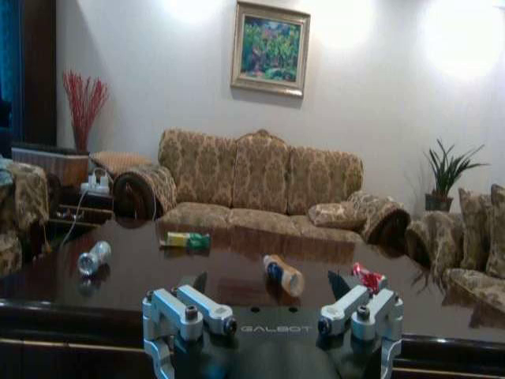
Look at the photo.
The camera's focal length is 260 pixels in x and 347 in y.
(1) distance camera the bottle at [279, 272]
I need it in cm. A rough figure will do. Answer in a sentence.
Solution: Measured from the camera, the bottle at [279, 272] is 92 cm away.
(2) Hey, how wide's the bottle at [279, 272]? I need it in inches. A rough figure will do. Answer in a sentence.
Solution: The bottle at [279, 272] is approximately 3 in in width.
